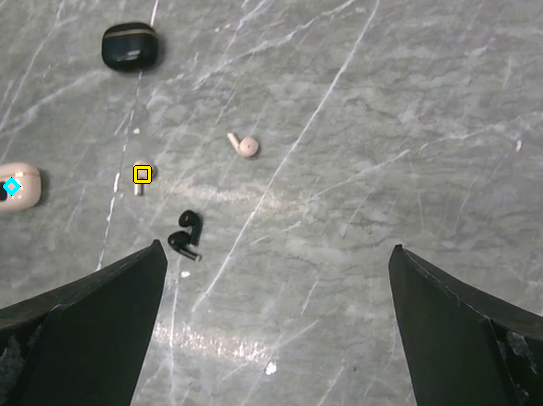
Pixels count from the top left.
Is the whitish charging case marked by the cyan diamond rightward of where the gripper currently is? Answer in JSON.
{"result": false}
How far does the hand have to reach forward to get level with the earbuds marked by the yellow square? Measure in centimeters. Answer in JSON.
{"result_cm": 16.8}
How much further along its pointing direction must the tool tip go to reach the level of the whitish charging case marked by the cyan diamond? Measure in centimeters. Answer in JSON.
{"result_cm": 16.3}
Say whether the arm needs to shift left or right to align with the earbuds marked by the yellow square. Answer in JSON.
{"result": "left"}
